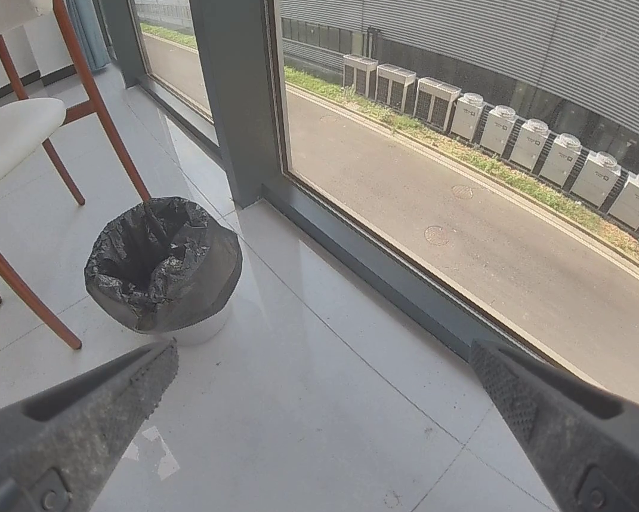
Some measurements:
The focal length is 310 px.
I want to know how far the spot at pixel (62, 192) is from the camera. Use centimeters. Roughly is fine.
Its depth is about 95 centimeters.

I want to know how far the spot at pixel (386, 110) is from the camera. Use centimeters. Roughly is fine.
Its depth is about 50 centimeters.

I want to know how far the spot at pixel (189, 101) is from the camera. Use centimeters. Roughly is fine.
Its depth is about 121 centimeters.

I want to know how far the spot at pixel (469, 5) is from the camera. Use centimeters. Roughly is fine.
Its depth is about 29 centimeters.

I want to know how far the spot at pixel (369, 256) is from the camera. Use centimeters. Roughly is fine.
Its depth is about 70 centimeters.

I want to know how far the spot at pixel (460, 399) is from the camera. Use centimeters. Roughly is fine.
Its depth is about 55 centimeters.

